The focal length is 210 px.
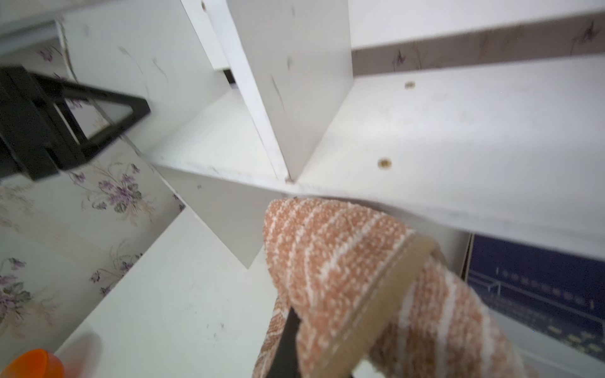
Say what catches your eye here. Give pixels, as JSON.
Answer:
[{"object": "cloth", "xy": [344, 262]}]

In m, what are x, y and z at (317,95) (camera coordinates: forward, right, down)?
(0.142, 0.009, -0.058)

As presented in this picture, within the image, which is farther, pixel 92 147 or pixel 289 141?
pixel 92 147

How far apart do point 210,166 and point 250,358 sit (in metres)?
0.27

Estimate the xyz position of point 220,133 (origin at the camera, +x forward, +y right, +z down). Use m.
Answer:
(0.208, -0.082, -0.050)

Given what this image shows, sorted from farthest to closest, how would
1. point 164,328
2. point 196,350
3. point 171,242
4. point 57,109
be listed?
1. point 171,242
2. point 164,328
3. point 196,350
4. point 57,109

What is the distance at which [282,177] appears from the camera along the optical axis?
13.7 cm

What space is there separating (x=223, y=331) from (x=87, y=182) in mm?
396

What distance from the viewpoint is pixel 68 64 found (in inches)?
6.60

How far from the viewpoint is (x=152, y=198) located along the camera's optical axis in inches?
21.28

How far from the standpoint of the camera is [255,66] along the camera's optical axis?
97 millimetres

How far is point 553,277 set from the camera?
0.499 feet

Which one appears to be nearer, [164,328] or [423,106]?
[423,106]

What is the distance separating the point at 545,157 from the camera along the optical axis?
0.318 feet

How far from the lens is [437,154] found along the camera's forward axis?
0.12 metres

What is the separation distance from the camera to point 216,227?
0.31 m

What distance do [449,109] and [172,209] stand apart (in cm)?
65.1
